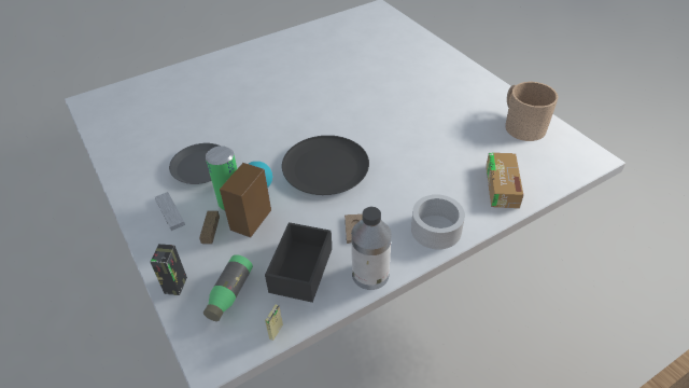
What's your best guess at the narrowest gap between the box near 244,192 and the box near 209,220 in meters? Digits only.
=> 0.027
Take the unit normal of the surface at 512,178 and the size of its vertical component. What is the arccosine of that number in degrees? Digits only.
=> 0
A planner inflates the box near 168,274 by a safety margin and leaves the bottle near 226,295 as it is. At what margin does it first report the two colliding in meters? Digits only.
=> 0.062
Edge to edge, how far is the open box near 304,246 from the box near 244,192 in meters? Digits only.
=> 0.074
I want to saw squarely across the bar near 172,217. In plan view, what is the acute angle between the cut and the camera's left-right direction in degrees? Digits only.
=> 30
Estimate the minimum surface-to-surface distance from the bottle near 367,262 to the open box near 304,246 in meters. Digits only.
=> 0.050
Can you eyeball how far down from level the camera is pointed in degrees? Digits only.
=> 45
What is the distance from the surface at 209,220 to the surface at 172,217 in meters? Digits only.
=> 0.080
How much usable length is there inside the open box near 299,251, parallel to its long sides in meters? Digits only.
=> 0.114
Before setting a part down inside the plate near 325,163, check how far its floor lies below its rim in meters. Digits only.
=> 0.013
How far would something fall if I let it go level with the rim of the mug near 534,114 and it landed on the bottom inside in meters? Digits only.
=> 0.093
